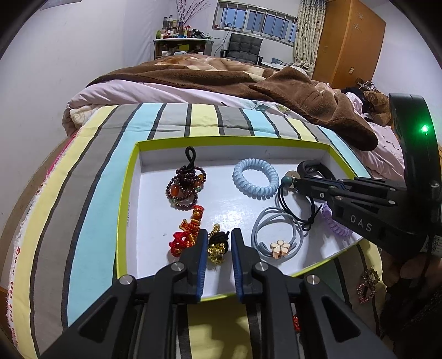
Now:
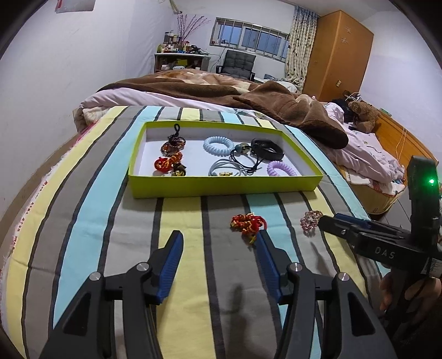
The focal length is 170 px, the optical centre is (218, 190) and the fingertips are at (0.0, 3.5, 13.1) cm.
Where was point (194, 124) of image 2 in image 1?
[216, 139]
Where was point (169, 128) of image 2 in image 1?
[176, 150]
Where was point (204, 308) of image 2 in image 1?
out of view
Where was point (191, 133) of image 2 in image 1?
[212, 154]
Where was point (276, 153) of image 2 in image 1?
[328, 181]
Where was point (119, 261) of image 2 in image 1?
out of view
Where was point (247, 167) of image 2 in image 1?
[302, 220]
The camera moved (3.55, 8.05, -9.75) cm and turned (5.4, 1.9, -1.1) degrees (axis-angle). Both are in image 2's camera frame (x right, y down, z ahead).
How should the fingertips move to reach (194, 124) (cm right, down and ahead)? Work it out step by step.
In image 1: (216, 139)
Lens distortion: too large to triangulate
Estimated depth ≈ 28.6 cm
Right of the camera ≈ -4.3 cm
Down from the camera ≈ -11.8 cm
From the fingertips = (right, down, depth) - fingertips = (-4.3, -11.8, 28.6) - (0.0, 3.5, 13.1) = (-4.3, -15.3, 15.5) cm
Would the fingertips close on that exact spot? no
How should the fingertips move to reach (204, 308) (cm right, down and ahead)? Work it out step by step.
In image 1: out of view, so can't triangulate
Estimated depth ≈ 11.5 cm
Right of the camera ≈ -1.2 cm
Down from the camera ≈ 9.7 cm
From the fingertips = (right, down, depth) - fingertips = (-1.2, 9.7, 11.5) - (0.0, 3.5, 13.1) = (-1.2, 6.2, -1.6) cm
Would the fingertips close on that exact spot? no
